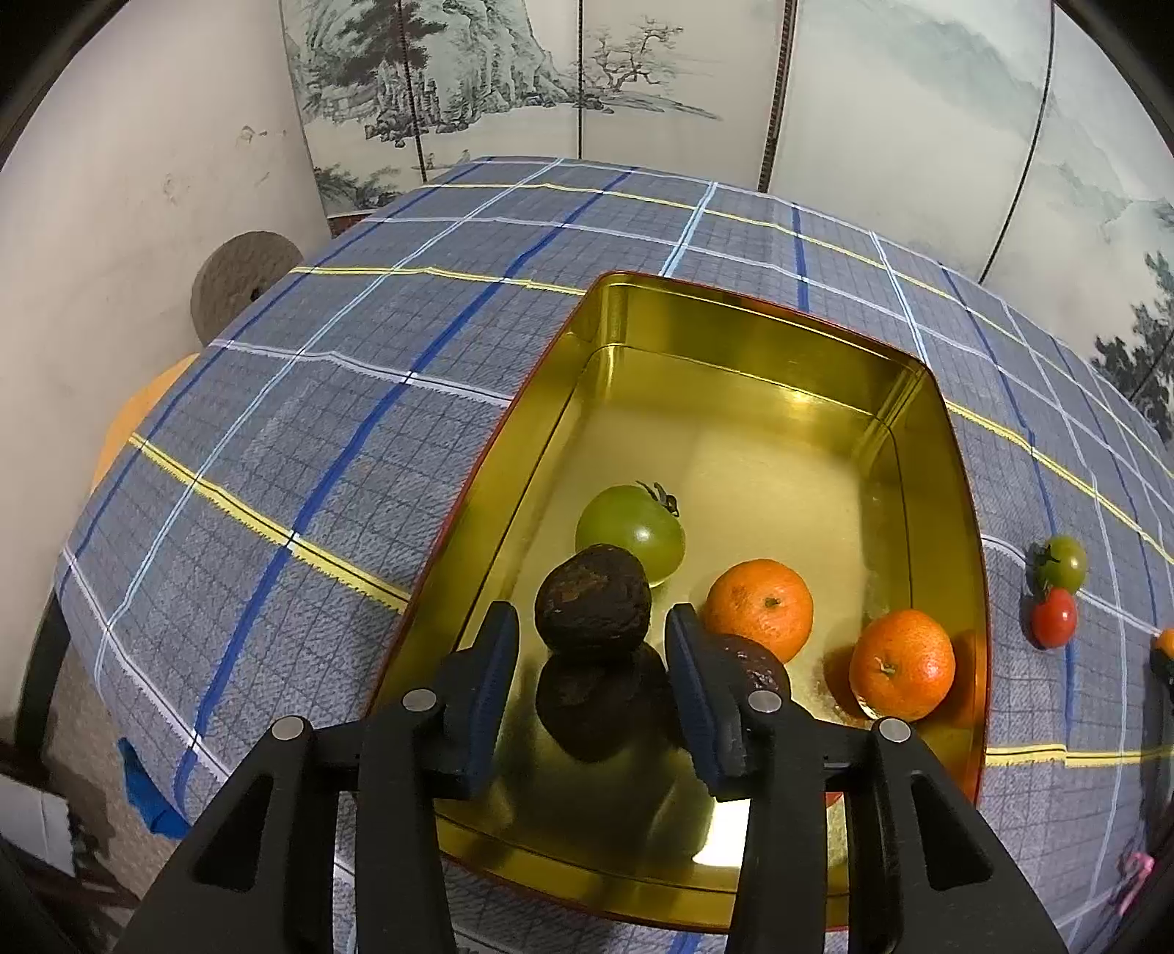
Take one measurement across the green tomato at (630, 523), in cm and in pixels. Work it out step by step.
Actual size ≈ 3.5 cm
Opposite edges: (588, 503), (684, 548)
Size in pixels = √((684 − 588)² + (548 − 503)²) = 106 px
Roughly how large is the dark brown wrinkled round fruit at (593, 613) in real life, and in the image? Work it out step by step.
Actual size ≈ 3.2 cm
Opposite edges: (593, 545), (593, 660)
Size in pixels = 660 − 545 = 115 px
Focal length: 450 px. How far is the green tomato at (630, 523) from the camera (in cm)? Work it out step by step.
Depth = focal length × actual size ÷ size in pixels = 450 × 3.5 ÷ 106 = 14.9 cm
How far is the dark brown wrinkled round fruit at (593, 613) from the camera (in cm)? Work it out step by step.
Depth = focal length × actual size ÷ size in pixels = 450 × 3.2 ÷ 115 = 12.5 cm
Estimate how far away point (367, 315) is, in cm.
26.8
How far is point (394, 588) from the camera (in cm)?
16.4
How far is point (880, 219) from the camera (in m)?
0.599
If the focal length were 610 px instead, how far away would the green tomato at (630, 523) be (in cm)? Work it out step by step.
Depth = focal length × actual size ÷ size in pixels = 610 × 3.5 ÷ 106 = 20.1 cm
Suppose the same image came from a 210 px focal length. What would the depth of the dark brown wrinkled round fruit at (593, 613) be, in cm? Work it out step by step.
Depth = focal length × actual size ÷ size in pixels = 210 × 3.2 ÷ 115 = 5.8 cm
